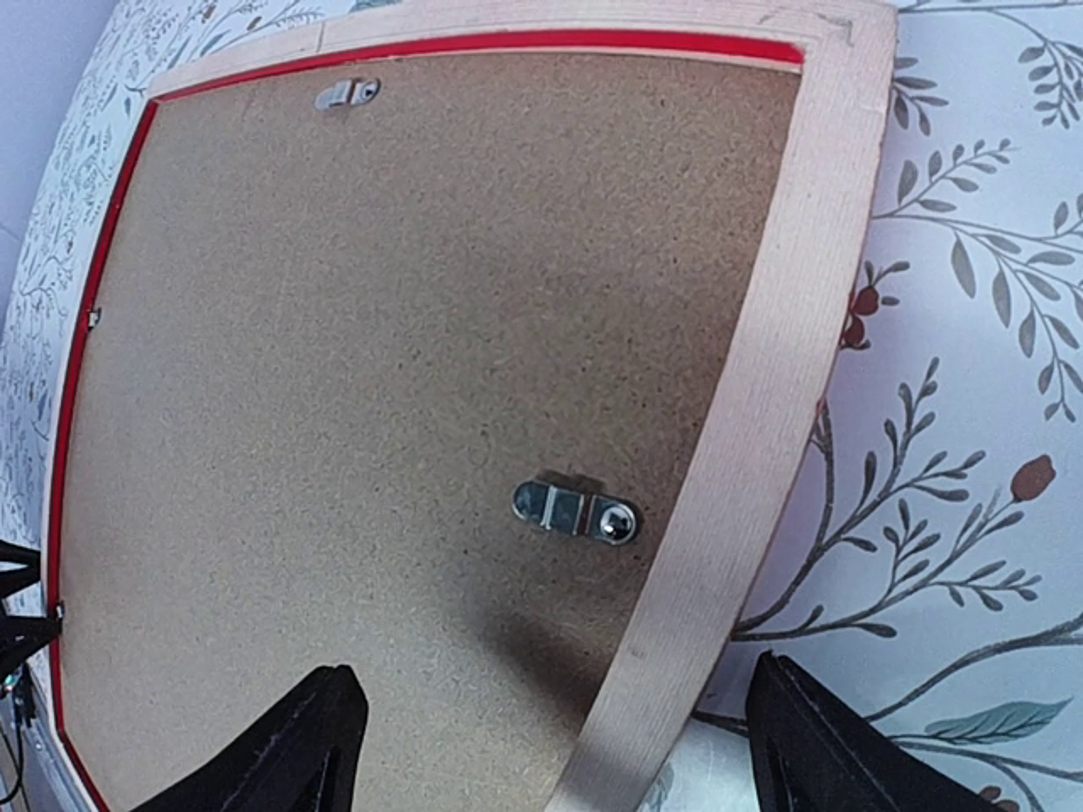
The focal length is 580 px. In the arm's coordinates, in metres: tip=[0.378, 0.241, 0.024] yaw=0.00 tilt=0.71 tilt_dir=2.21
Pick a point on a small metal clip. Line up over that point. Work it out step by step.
Small metal clip: at (559, 503)
Spot straight below the gripper: (582, 676)
Gap right in the image: about -0.003 m
Gap up in the image: about 0.035 m
Image right, in the arm's axes = (cos(yaw), sin(yaw)) = (cos(0.00), sin(0.00)) = (1.000, 0.000)
Image up, in the arm's axes = (-sin(yaw), cos(yaw)) = (0.000, 1.000)
Move = gap right * image right + gap up * image up = -0.003 * (1.000, 0.000) + 0.035 * (0.000, 1.000) = (-0.003, 0.035) m
Target = tip + move = (0.378, 0.241) + (-0.003, 0.035) = (0.375, 0.276) m
Length of the move = sqrt((-0.003)^2 + 0.035^2) = 0.035 m
Lined up already (within 0.02 m)? 0.035 >= 0.02, so no
